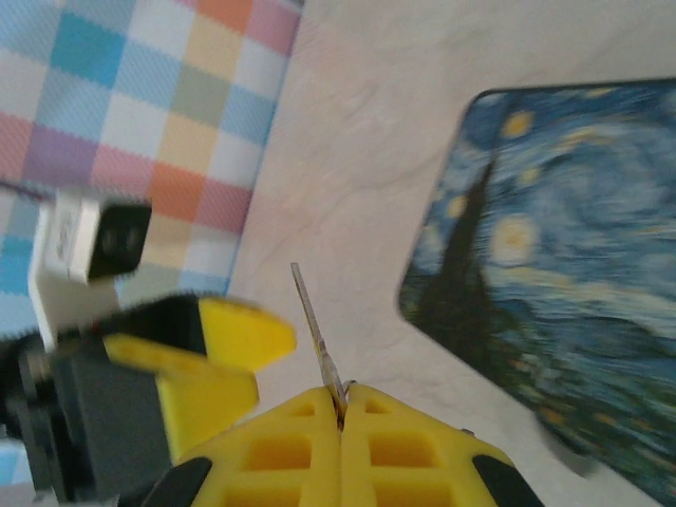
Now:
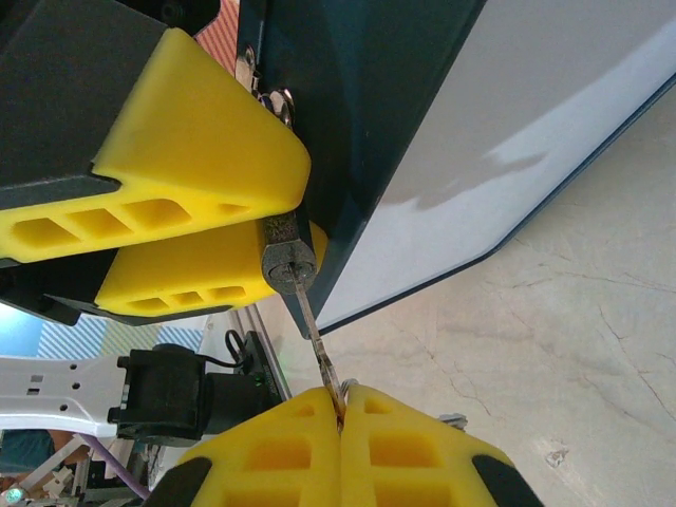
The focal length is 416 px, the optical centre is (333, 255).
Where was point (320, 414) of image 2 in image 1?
on the gripper
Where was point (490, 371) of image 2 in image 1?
hidden
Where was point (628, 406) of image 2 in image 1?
[446, 400]
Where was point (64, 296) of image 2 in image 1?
moved
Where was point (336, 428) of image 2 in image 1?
on the gripper
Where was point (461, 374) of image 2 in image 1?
hidden
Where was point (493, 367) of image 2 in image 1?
hidden
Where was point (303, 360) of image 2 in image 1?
hidden
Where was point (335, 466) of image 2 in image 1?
on the gripper
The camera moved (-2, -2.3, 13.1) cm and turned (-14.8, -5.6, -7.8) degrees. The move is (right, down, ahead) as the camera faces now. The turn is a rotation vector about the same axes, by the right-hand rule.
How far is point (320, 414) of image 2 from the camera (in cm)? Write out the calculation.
Match in image 1: it moves with the camera, so can't triangulate
Depth by eye: about 7.7 cm
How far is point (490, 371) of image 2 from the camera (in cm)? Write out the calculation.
Match in image 1: hidden, so can't triangulate
Depth by eye: about 22.0 cm
